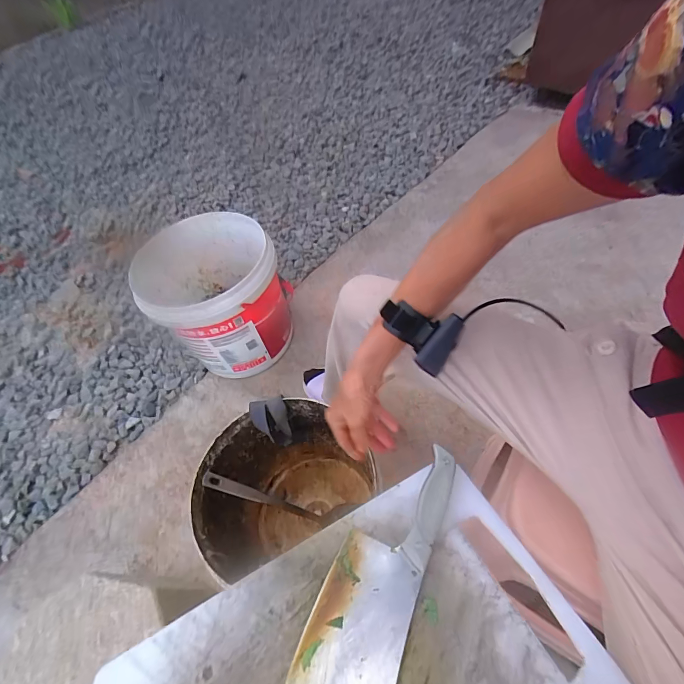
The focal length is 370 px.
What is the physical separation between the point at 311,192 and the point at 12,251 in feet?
3.851

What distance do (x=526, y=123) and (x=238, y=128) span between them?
4.422 ft

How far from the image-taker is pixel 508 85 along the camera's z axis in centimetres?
179.7

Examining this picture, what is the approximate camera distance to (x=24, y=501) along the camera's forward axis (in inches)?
34.06

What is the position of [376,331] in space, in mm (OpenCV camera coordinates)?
(39, -12, 413)

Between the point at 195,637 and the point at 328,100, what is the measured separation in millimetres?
2223

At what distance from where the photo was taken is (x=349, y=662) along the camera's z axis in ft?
1.029

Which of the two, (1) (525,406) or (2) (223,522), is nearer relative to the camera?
(1) (525,406)

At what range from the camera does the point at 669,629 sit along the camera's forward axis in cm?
31.2

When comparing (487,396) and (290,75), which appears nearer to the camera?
(487,396)

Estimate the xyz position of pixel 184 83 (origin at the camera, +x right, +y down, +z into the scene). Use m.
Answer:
(-0.917, -1.501, 2.127)

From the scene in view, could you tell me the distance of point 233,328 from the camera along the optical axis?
0.817 metres

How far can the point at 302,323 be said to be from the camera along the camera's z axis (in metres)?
1.057

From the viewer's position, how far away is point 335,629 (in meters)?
0.328

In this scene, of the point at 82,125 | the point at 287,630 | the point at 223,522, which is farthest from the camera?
the point at 82,125

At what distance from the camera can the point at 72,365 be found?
3.513 feet

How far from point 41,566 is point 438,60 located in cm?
271.4

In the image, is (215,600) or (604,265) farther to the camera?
(604,265)

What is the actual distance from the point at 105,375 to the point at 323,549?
948 mm

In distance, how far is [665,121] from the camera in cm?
19.2

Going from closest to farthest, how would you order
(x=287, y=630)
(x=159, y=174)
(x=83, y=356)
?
(x=287, y=630)
(x=83, y=356)
(x=159, y=174)

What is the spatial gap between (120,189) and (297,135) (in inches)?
32.67

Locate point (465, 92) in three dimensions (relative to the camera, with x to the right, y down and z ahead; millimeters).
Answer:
(615, -1241, 1826)
